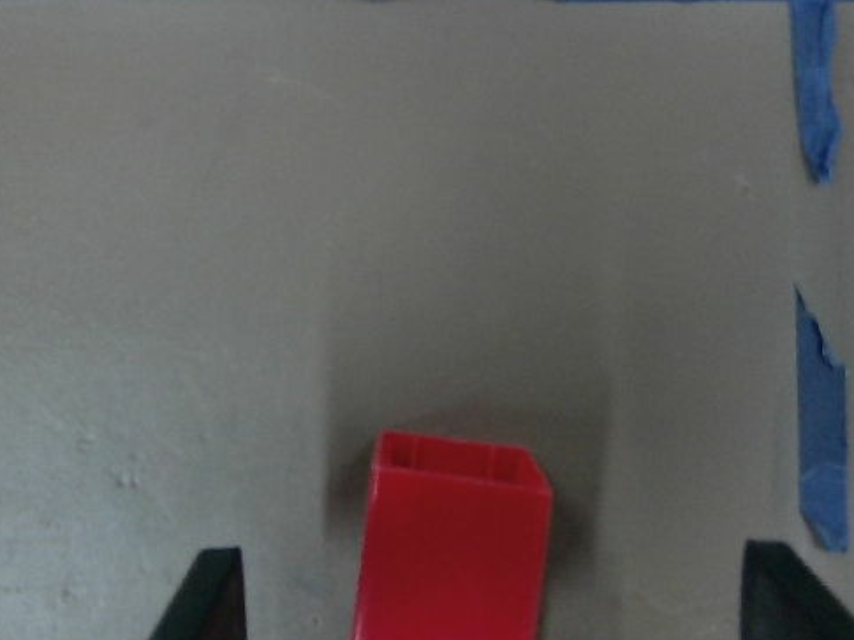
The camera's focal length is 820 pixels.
Q: Lateral shift needed to align the end effector with the red block? Answer in meters. Use a full sentence.
A: The lateral move that lines the hand up with the red block is 0.007m to the left.
